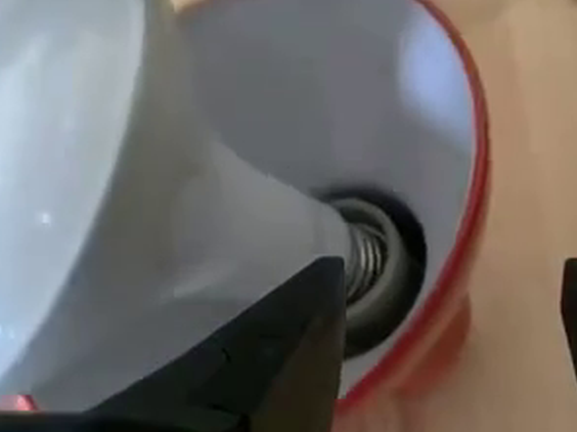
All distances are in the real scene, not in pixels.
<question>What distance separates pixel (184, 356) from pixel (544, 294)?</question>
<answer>20.0 cm</answer>
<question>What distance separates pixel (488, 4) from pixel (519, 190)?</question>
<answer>12.4 cm</answer>
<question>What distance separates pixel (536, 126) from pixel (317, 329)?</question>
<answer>23.2 cm</answer>
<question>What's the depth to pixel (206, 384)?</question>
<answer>6.7 cm</answer>
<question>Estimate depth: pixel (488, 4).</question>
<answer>33.1 cm</answer>
